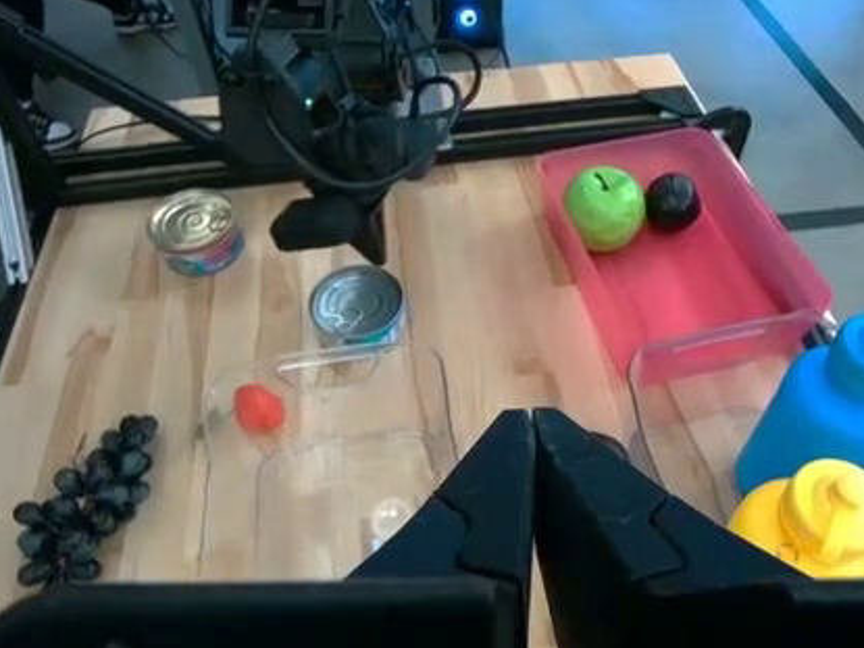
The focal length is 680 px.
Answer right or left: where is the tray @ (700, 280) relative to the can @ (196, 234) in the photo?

Right.

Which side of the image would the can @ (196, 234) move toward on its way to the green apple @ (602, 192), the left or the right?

Right.

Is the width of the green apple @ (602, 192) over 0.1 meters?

No.

